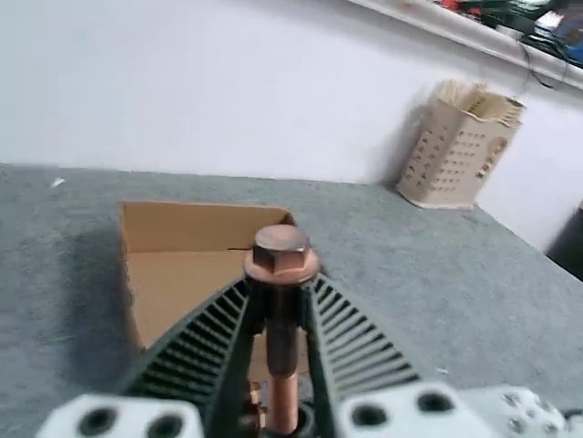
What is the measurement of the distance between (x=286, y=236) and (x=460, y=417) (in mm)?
63

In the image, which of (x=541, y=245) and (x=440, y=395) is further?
(x=541, y=245)

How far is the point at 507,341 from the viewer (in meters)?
0.424

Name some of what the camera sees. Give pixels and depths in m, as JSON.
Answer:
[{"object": "bolt", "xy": [281, 256], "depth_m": 0.112}]

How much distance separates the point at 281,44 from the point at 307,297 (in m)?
0.439

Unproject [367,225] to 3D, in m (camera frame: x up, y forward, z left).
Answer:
(-0.009, 0.554, -0.102)

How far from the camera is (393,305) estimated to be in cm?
41.9

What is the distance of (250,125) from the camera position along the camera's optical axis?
1.732 feet

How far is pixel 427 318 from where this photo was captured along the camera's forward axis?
1.367 ft

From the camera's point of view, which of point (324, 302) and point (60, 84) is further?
point (60, 84)

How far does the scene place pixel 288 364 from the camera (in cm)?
13.1

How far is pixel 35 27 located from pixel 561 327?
63.4cm

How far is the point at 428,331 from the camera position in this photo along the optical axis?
0.399 m

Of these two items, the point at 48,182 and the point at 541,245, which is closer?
the point at 48,182

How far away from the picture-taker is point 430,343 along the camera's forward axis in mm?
386

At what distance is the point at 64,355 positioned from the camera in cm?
26.4

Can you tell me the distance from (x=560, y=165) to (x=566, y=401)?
2.374ft

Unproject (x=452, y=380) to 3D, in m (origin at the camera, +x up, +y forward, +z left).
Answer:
(-0.138, 0.352, -0.137)
